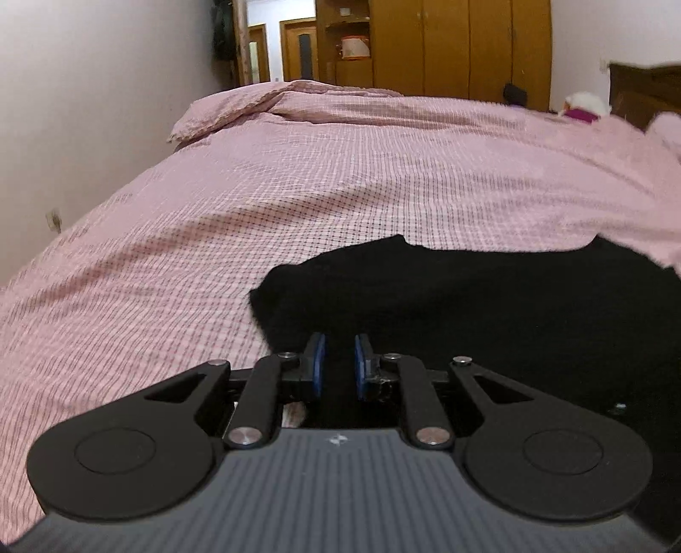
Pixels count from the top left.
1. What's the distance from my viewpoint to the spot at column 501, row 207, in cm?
37 centimeters
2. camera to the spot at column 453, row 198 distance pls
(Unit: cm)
39 centimeters
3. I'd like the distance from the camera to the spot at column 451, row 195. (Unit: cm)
39 centimeters
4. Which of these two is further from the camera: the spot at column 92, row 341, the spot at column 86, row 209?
the spot at column 86, row 209
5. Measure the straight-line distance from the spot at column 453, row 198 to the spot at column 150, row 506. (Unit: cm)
42 centimeters
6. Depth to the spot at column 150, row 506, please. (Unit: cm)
4 centimeters
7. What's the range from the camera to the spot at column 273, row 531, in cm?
4 centimeters
